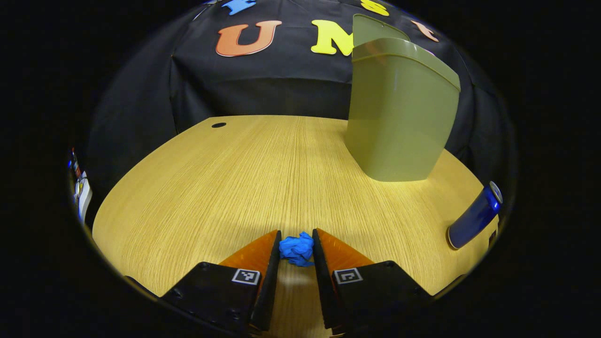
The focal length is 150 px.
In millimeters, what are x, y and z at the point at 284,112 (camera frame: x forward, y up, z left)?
(588, 293, 60)

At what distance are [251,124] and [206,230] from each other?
383mm

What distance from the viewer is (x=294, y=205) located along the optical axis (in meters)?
0.18

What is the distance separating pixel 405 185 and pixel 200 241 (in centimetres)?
31.8

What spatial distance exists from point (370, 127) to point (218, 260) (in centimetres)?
27.7

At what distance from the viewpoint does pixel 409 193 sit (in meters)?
0.20

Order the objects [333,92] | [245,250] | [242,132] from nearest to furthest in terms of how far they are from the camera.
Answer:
[245,250]
[242,132]
[333,92]

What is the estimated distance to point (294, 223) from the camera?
157mm

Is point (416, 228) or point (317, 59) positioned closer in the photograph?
point (416, 228)

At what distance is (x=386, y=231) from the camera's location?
14.6cm

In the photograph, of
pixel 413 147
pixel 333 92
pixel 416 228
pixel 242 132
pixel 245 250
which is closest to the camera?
pixel 245 250

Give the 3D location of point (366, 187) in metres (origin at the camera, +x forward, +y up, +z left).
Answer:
(0.211, -0.025, -0.103)

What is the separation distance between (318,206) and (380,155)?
12.9 cm

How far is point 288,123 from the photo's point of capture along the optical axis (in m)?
0.44

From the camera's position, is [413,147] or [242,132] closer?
[413,147]

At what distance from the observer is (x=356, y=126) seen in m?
0.26

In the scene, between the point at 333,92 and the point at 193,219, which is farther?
the point at 333,92

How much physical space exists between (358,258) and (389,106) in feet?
0.66

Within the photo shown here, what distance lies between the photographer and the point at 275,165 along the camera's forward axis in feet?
0.82

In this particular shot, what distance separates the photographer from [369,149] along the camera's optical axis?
0.713 ft

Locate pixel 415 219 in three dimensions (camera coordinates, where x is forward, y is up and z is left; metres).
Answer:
(0.155, -0.075, -0.165)

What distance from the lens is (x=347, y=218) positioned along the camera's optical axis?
0.16 metres

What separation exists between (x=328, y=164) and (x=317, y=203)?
101 millimetres
